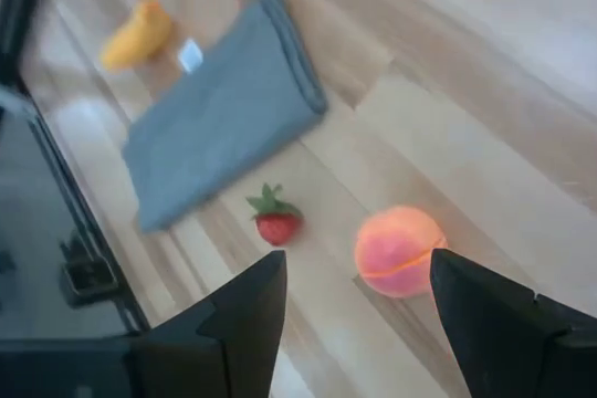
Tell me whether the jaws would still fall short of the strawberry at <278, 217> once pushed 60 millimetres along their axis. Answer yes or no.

yes

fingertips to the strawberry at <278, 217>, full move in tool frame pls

The TCP reaches the strawberry at <278, 217> after a tool-frame translation of 0.045 metres left, 0.044 metres down and 0.139 metres forward.

